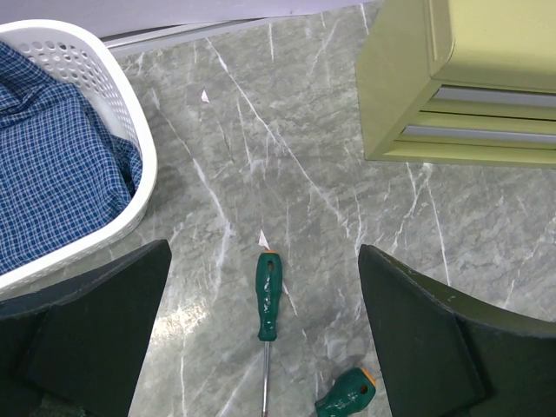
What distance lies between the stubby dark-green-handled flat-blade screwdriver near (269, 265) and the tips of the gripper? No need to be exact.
20 cm
